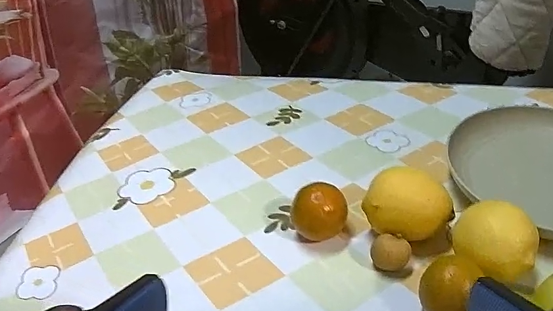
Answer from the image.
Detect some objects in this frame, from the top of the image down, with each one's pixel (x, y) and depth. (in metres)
yellow lemon: [407, 202]; 0.340 m
orange fruit: [319, 212]; 0.354 m
yellow lemon: [499, 237]; 0.299 m

